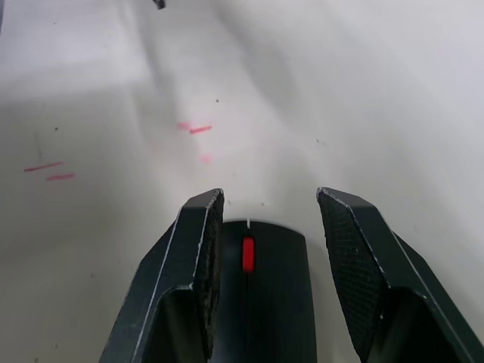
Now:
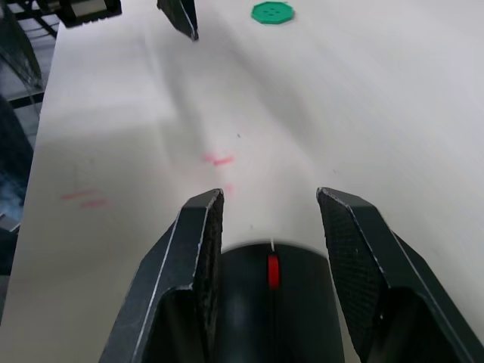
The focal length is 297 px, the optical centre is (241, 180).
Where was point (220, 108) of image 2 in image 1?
[197, 69]
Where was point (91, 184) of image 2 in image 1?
[56, 156]
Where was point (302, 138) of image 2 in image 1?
[284, 104]
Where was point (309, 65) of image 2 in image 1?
[296, 19]
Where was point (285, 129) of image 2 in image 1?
[267, 94]
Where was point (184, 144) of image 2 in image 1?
[157, 110]
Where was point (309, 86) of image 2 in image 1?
[295, 44]
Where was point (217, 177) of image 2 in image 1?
[192, 148]
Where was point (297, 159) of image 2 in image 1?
[279, 128]
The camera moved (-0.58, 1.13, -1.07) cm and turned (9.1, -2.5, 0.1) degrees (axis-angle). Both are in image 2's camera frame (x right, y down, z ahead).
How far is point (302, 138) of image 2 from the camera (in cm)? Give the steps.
Match in image 1: (284, 104)
Lens distortion: small
Without the rotation = (284, 104) rotated by (-9.1, 2.5, -0.1) degrees = (296, 152)
Disparity in y = 152 - 138 = 14 px
Pixels from centre = 152 - 180 = -28 px
Depth = (focal length * move down - pixels from centre * move ahead) / disparity = (297 * 1.13 - (-28) * (-1.07)) / 14 = (335.61 - 29.96) / 14 = 305.65 / 14 = 21.8 cm
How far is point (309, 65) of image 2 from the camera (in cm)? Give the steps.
Match in image 1: (296, 19)
Lens distortion: small
Without the rotation = (296, 19) rotated by (-9.1, 2.5, -0.1) degrees = (305, 74)
Disparity in y = 74 - 65 = 9 px, too small to triangulate
Estimated depth: about 26.2 cm
